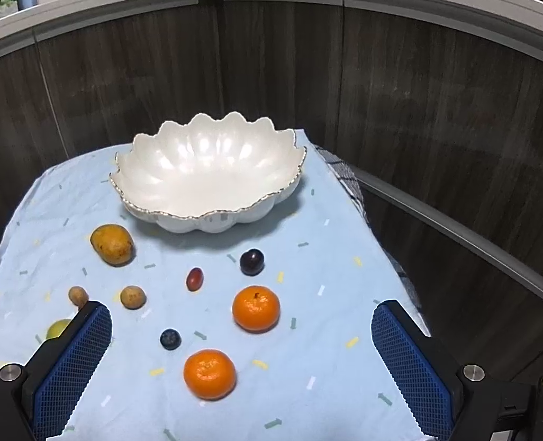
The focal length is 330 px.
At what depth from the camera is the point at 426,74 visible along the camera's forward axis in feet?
1.383

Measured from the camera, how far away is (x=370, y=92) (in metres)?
0.515

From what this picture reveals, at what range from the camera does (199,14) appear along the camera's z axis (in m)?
0.665

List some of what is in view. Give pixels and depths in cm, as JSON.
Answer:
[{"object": "light blue cloth", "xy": [289, 401], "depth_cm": 25.3}, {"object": "white scalloped bowl", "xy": [210, 176], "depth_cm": 51.7}, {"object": "blueberry", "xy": [170, 340], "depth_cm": 29.1}, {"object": "dark plum", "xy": [252, 261], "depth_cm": 35.9}, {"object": "mango", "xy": [113, 244], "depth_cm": 36.0}]

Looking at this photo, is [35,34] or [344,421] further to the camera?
[35,34]

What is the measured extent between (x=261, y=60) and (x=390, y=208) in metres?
0.422

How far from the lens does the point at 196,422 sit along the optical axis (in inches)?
9.26

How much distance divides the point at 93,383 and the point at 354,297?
283 millimetres

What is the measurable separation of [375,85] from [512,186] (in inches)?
11.03

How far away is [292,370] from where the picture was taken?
0.277 m

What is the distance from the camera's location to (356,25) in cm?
46.2

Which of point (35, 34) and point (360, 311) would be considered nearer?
point (360, 311)

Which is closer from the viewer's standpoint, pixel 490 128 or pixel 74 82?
pixel 490 128

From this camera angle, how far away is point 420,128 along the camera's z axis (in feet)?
1.564

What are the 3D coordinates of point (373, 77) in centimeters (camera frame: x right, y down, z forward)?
(17.7, -23.9, 49.4)

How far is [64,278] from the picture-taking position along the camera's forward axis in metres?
0.350

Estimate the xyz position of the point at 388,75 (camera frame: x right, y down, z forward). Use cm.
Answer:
(19.7, -23.3, 47.3)

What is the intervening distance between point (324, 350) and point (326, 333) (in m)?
0.019
